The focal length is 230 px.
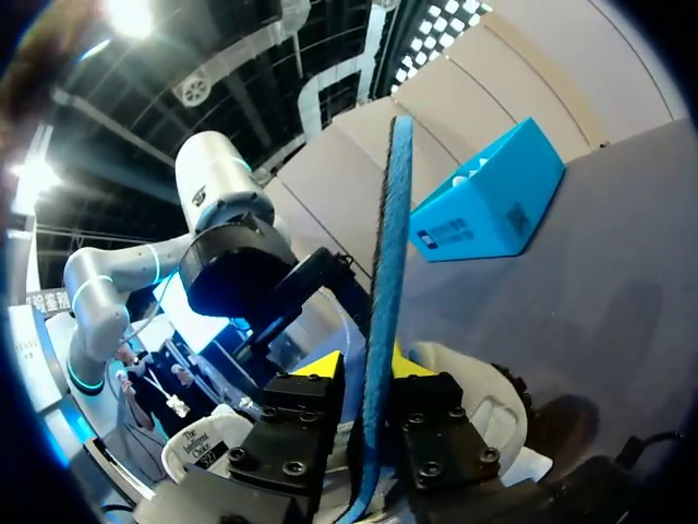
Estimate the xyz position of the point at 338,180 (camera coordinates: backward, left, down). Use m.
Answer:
(-1.759, 0.212, -0.712)

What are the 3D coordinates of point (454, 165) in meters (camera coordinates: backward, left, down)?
(-1.933, -0.860, -0.993)

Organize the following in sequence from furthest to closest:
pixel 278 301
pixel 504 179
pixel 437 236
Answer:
pixel 437 236 > pixel 504 179 > pixel 278 301

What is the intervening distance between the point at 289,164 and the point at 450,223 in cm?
178.5

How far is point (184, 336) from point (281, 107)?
190.70 inches

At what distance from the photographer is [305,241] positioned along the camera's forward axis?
1880mm

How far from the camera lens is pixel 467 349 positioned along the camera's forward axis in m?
0.243

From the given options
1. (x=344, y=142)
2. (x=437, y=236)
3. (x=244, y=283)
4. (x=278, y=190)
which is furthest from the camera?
(x=278, y=190)

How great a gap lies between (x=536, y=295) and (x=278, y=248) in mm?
272

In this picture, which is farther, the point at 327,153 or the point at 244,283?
the point at 327,153

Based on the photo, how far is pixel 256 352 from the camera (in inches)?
7.03

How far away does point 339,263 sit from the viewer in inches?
6.58

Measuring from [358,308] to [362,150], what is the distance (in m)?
1.821

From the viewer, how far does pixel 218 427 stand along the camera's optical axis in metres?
0.100

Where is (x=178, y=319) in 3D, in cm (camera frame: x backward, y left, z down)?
(-129.9, 142.9, 38.8)

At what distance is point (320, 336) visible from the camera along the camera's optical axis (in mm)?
2001

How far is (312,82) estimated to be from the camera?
361.1cm

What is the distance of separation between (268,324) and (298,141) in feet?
20.399

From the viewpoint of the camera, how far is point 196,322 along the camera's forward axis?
137.3 cm

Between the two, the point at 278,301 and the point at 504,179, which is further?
the point at 504,179

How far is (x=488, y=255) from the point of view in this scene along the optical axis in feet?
1.217

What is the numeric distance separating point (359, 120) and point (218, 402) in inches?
127.79

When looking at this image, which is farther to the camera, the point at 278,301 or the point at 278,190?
the point at 278,190
